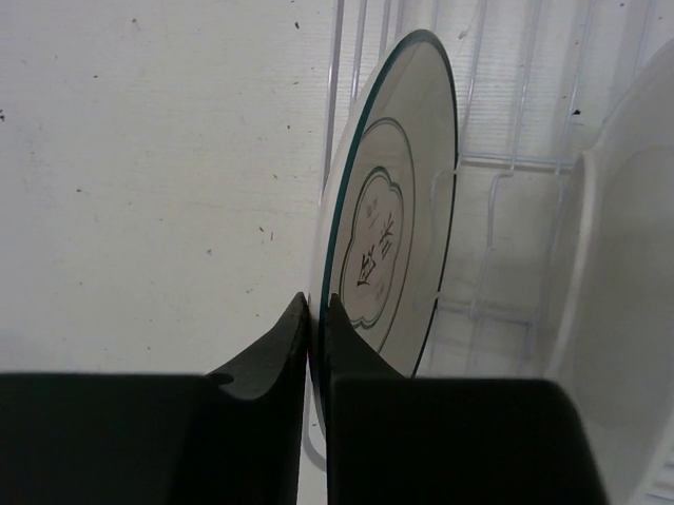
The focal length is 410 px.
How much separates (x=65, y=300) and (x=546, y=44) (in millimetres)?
479

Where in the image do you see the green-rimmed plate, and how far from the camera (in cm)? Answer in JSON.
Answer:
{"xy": [395, 199], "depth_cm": 19.3}

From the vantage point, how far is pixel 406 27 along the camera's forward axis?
292 millimetres

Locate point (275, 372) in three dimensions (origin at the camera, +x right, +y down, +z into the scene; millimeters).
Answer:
(-12, 23, 80)

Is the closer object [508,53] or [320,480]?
[508,53]

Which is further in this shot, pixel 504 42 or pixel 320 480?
pixel 320 480

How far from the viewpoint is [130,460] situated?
3.0 centimetres

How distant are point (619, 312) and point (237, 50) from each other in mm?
315

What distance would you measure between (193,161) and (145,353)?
0.195m

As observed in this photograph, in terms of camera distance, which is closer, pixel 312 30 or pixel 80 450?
pixel 80 450

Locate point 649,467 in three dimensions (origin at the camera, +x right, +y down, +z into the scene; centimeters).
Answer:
(8.1, 5.6, 10.6)

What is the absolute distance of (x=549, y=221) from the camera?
0.288 meters

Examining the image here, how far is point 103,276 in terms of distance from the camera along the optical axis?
400mm

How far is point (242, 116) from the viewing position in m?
0.335

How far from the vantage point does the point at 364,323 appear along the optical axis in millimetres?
188

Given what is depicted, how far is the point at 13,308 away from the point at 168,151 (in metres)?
0.264

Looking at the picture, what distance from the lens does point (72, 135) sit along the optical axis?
0.381 metres

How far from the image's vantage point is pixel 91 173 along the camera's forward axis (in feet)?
1.255
